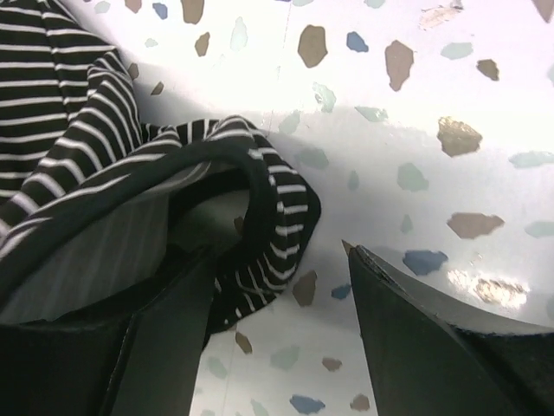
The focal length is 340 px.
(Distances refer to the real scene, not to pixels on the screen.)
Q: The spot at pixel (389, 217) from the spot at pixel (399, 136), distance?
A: My estimate is 3.7 centimeters.
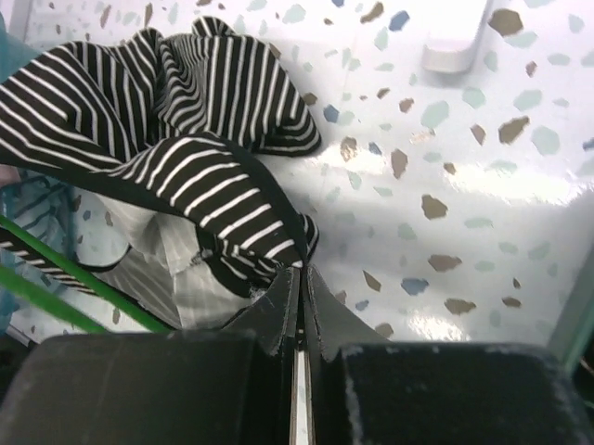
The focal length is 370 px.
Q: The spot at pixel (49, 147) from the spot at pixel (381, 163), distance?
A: My estimate is 21.0 centimeters.
